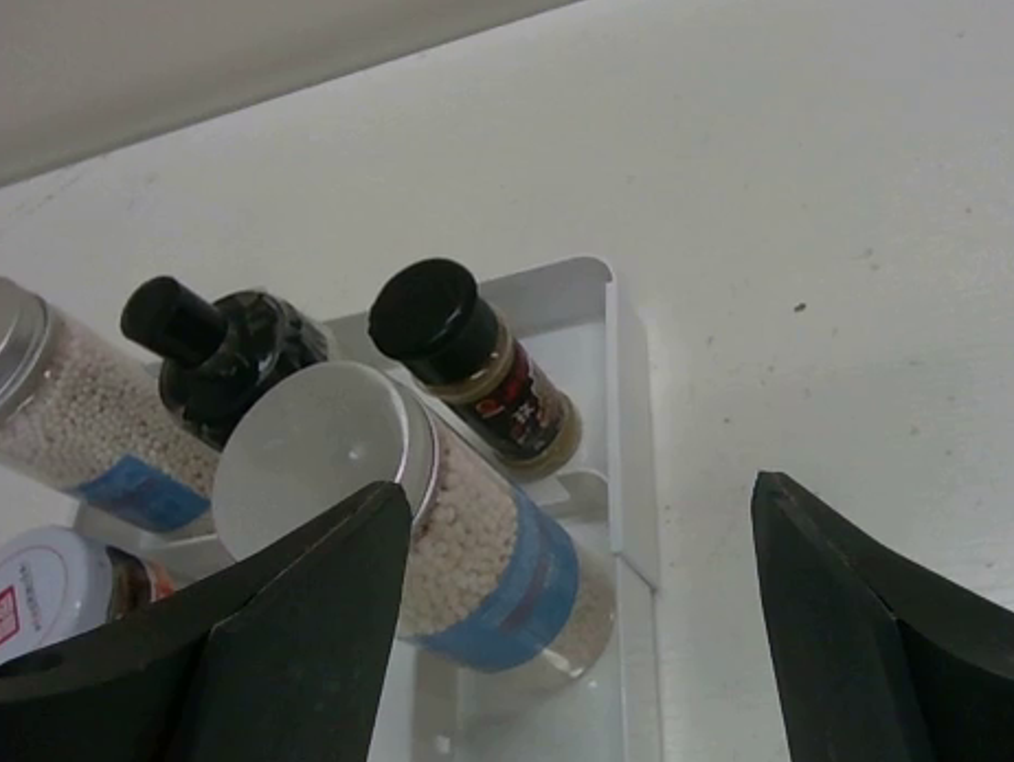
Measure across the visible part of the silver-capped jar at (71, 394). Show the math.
Actual span ~ 5.6 cm
Edges: (33, 475), (98, 338)
Apparent span = sqrt((98 - 33)**2 + (475 - 338)**2) = 152 px
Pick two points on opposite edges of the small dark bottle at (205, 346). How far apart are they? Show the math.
Actual span ~ 5.0 cm
Edges: (158, 386), (268, 295)
Apparent span = sqrt((268 - 158)**2 + (386 - 295)**2) = 143 px
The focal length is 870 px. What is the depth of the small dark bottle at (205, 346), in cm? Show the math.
Distance from the camera = focal length * actual span / apparent span = 870 * 5.0 / 143 = 30.4 cm
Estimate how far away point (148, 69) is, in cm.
62.6
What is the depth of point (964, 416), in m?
0.321
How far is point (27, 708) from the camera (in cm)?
5.4
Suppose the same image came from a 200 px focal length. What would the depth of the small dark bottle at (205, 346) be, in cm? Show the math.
Distance from the camera = focal length * actual span / apparent span = 200 * 5.0 / 143 = 7.0 cm
